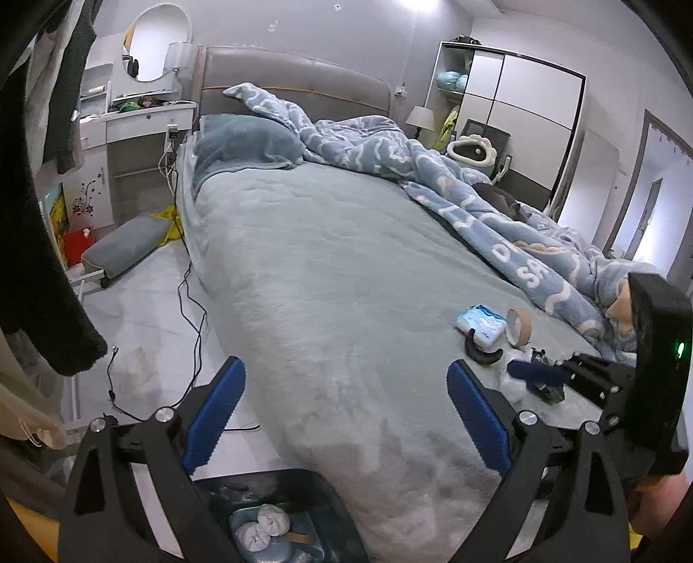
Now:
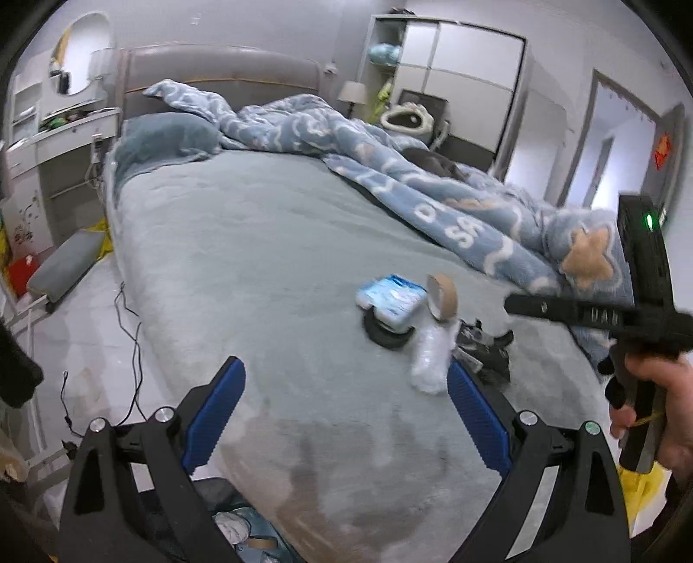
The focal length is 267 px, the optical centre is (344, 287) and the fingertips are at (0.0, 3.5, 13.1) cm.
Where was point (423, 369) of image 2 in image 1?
[508, 382]
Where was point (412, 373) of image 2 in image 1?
[501, 385]
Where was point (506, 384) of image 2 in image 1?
[561, 401]
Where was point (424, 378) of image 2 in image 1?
[509, 389]
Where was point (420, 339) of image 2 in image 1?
[506, 359]
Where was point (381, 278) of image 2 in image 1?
[473, 306]
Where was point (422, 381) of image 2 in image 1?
[507, 391]
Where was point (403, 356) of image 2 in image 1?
[491, 371]
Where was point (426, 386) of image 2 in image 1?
[510, 395]
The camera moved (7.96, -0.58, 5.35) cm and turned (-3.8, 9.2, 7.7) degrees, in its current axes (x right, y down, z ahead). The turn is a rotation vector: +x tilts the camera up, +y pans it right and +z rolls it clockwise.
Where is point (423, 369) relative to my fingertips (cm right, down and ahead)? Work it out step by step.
Same point in image 1: (508, 382)
Lens distortion: too large to triangulate
Depth by eye: about 20.2 cm
Right of the camera: about 6.4 cm
Down from the camera: about 6.7 cm
From the fingertips = (right, down, depth) - fingertips = (6.4, 6.7, 20.2) - (0.0, 3.5, 13.1) = (6.4, 3.2, 7.1) cm
If I closed now, would that point be between the fingertips? no
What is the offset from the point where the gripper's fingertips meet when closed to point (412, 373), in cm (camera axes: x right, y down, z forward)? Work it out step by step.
Same point in image 1: (501, 385)
Lens distortion: too large to triangulate
Depth by eye: about 20.3 cm
Right of the camera: about 5.6 cm
Down from the camera: about 7.0 cm
From the fingertips = (right, down, depth) - fingertips = (5.6, 7.0, 20.3) - (0.0, 3.5, 13.1) = (5.6, 3.5, 7.2) cm
If I closed now, would that point be between the fingertips? no
